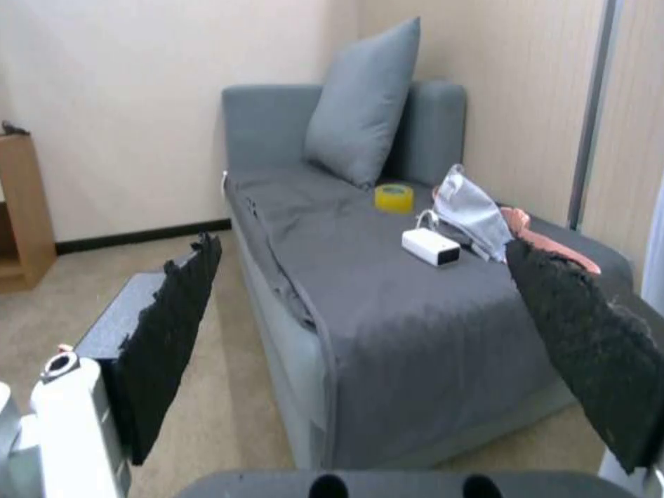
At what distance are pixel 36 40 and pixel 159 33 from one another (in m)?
0.480

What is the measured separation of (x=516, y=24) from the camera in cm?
101.4

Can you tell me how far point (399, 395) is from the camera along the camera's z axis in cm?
55.0

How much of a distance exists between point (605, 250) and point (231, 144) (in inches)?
60.02

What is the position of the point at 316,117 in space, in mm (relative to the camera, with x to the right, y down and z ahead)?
(-72, -471, 1635)

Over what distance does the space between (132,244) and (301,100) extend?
1.036 meters

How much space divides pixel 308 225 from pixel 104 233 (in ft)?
4.374

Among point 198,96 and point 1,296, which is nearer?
point 1,296

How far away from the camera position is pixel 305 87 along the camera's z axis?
1.756 m

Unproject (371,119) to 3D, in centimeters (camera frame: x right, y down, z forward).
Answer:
(14.6, -35.9, 125.7)

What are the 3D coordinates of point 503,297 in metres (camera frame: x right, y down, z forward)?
(0.317, 0.067, 0.627)

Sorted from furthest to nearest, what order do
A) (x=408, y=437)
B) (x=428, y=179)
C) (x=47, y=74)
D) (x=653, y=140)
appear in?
(x=47, y=74), (x=428, y=179), (x=653, y=140), (x=408, y=437)

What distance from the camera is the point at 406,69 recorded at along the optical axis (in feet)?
3.981

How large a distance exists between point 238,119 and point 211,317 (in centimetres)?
83.0

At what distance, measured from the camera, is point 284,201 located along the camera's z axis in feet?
3.637

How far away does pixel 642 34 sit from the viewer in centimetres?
72.6

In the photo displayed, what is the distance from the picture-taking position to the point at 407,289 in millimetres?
626

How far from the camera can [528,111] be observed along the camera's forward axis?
3.295ft

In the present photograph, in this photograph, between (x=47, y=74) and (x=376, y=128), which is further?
(x=47, y=74)

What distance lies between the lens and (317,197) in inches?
44.70

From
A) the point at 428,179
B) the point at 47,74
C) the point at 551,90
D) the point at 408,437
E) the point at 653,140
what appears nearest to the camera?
the point at 408,437

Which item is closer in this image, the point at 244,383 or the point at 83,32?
the point at 244,383

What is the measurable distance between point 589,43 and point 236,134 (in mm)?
1419
